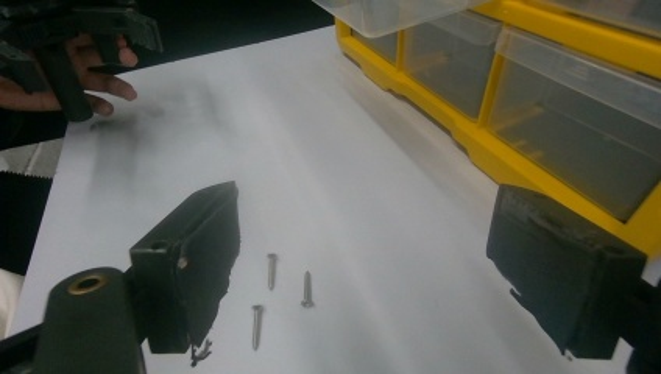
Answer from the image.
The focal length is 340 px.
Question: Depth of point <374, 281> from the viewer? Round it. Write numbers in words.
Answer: twenty-one centimetres

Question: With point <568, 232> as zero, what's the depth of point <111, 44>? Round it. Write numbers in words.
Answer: twenty-four centimetres

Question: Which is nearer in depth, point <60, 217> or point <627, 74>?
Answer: point <627, 74>

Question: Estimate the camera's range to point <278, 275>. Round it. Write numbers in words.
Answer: twenty-two centimetres

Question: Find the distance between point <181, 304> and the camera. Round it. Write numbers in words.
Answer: seven centimetres

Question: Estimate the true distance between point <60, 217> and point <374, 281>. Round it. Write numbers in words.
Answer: twenty-six centimetres

